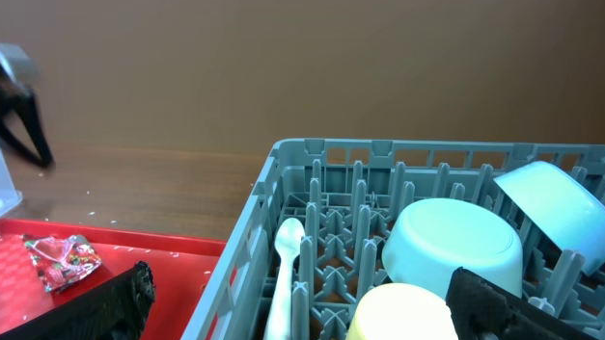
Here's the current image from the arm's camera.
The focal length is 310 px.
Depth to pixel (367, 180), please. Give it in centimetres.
45.6 cm
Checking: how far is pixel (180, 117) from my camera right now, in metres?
0.657 m
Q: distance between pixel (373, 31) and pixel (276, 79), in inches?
7.6 in
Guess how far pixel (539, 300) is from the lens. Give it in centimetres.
21.5 cm
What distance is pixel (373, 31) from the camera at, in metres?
0.530 m
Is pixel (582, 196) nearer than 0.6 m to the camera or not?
yes
